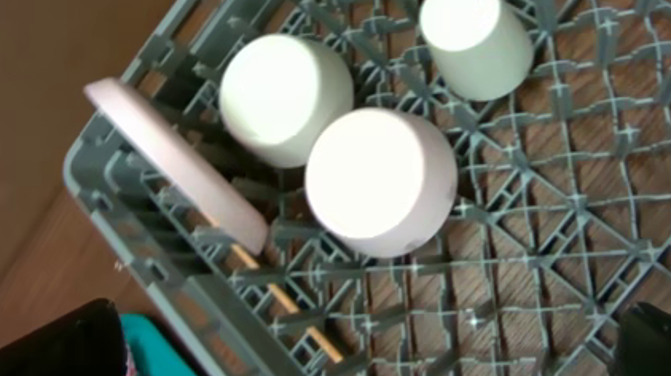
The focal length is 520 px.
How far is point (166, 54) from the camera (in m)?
0.490
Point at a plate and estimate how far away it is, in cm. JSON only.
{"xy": [174, 166], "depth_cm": 32.5}
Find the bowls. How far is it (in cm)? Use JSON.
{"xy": [380, 179], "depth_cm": 37.0}
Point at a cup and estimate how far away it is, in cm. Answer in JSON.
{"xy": [477, 35], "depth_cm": 34.7}
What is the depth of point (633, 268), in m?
0.378
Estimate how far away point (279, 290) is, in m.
0.466
